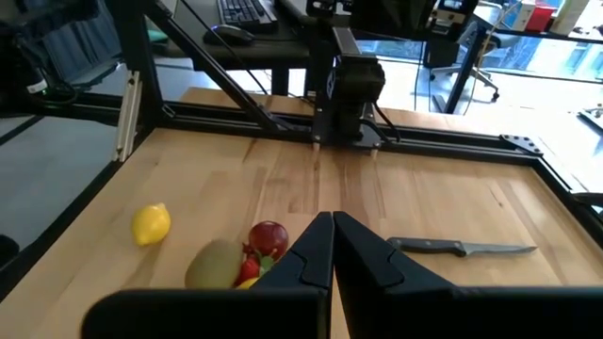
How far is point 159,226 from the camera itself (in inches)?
14.17

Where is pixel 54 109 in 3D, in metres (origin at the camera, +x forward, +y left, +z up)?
(0.576, 0.483, 0.113)

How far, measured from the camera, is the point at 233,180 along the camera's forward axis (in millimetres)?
473

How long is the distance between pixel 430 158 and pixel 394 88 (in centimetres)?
242.5

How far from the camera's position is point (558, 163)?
562 millimetres

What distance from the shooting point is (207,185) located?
1.506 ft

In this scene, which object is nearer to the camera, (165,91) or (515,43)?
(165,91)

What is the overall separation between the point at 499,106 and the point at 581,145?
68.1cm

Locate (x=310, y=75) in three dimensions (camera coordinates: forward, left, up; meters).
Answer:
(0.808, -0.009, 0.247)

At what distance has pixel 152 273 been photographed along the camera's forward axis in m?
0.340

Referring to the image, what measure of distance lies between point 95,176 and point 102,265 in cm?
17.0

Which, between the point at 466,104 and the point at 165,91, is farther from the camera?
the point at 466,104

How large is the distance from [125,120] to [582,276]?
0.694 m

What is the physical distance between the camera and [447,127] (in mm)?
649

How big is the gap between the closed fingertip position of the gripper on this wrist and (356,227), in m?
0.020

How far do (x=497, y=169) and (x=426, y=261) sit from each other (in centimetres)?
28.8

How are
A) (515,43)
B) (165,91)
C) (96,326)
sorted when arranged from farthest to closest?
(515,43), (165,91), (96,326)

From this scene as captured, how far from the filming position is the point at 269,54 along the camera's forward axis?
30.02 inches

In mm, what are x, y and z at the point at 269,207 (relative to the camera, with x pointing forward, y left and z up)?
(436, 53, -55)

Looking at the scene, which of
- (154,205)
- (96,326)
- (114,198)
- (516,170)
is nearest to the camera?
(96,326)

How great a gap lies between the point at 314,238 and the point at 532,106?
11.436ft

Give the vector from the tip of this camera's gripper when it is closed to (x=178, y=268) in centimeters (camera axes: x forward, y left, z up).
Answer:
(23.8, 15.8, -9.6)

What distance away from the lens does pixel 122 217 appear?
39.8cm

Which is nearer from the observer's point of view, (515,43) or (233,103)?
(233,103)

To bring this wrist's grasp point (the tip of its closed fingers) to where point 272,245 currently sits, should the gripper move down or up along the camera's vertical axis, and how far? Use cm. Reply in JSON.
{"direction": "down", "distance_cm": 6.7}

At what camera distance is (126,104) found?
0.497 m

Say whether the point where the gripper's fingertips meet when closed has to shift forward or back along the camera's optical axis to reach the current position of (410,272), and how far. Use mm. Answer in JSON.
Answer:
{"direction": "back", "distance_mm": 46}
